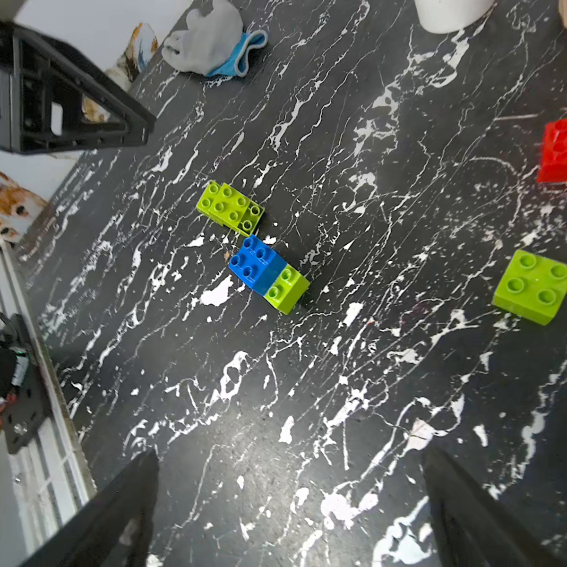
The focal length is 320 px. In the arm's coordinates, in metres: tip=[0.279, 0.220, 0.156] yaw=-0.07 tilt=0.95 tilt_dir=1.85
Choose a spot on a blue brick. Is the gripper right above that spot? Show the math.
Blue brick: at (256, 262)
Spot straight below the gripper: (385, 451)
Offset right in the picture ≈ -0.071 m
Offset up in the picture ≈ 0.119 m
Picture right, in the arm's axes = (cos(yaw), sin(yaw)) = (cos(-0.07), sin(-0.07)) = (0.998, -0.070)
Picture up, in the arm's axes = (-sin(yaw), cos(yaw)) = (0.070, 0.998)
Move = offset right × picture right + offset up × picture up = -0.071 × (0.998, -0.070) + 0.119 × (0.070, 0.998) = (-0.063, 0.124) m
New position = tip + move = (0.279, 0.220) + (-0.063, 0.124) = (0.216, 0.344) m
Distance to move = √((-0.063)² + 0.124²) = 0.139 m
Lined up (within 0.02 m)? 0.139 ≥ 0.02, so no
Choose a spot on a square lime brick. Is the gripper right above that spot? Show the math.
Square lime brick: at (534, 286)
Spot straight below the gripper: (385, 451)
Offset right in the picture ≈ 0.100 m
Offset up in the picture ≈ 0.086 m
Picture right, in the arm's axes = (cos(yaw), sin(yaw)) = (cos(-0.07), sin(-0.07)) = (0.998, -0.070)
Picture up, in the arm's axes = (-sin(yaw), cos(yaw)) = (0.070, 0.998)
Move = offset right × picture right + offset up × picture up = 0.100 × (0.998, -0.070) + 0.086 × (0.070, 0.998) = (0.106, 0.079) m
New position = tip + move = (0.279, 0.220) + (0.106, 0.079) = (0.385, 0.299) m
Distance to move = √(0.106² + 0.079²) = 0.132 m
Lined up (within 0.02 m)? 0.132 ≥ 0.02, so no
